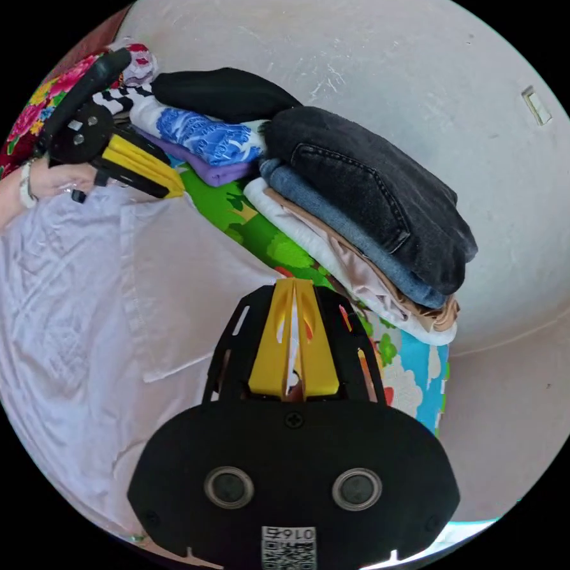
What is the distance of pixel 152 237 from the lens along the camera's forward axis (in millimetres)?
202

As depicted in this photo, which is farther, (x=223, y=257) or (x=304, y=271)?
(x=304, y=271)

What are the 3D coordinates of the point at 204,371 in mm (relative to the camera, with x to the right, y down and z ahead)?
(-86, 91, 167)

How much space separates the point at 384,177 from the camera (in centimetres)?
18.8

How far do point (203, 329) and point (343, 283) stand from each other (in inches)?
9.11

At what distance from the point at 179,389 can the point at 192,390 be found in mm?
14

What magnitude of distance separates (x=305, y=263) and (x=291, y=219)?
0.079 metres

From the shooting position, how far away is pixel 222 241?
0.241 m

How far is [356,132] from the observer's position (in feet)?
0.860

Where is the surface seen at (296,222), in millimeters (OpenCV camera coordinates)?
(18, -106, 291)

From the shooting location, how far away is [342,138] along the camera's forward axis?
0.207 m

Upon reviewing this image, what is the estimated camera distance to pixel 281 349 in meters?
0.074

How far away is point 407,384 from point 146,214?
0.523 metres

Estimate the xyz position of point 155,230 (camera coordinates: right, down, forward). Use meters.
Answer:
(-0.180, -0.074, 0.206)

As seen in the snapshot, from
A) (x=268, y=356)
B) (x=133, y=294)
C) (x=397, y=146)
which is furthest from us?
(x=397, y=146)

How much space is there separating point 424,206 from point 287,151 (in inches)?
8.74

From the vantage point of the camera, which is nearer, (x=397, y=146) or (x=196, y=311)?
(x=196, y=311)

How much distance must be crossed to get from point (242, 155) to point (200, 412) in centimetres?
33.4

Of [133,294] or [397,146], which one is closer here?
[133,294]

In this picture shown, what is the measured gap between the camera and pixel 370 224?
20.9cm

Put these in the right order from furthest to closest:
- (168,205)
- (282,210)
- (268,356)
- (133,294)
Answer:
(282,210), (168,205), (133,294), (268,356)

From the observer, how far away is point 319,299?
3.81 inches

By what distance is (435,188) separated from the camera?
0.819 feet
